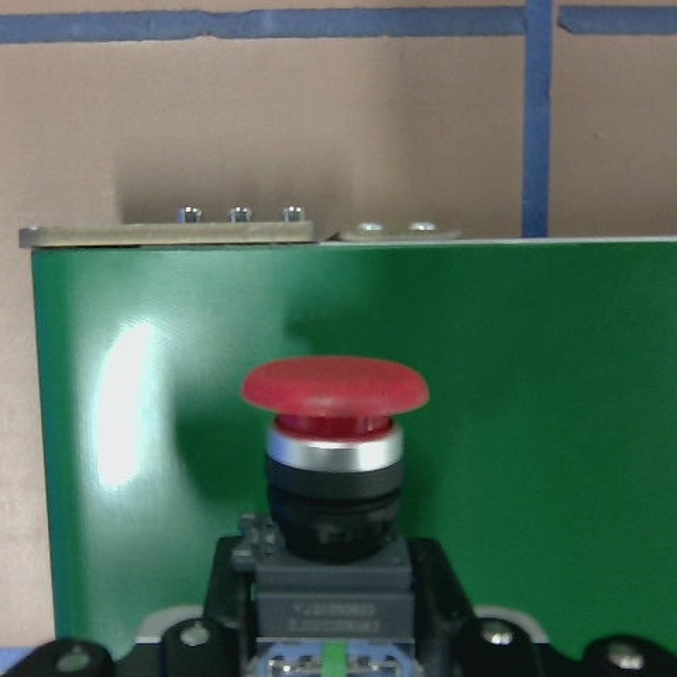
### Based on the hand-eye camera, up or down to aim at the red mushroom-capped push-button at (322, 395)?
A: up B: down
A

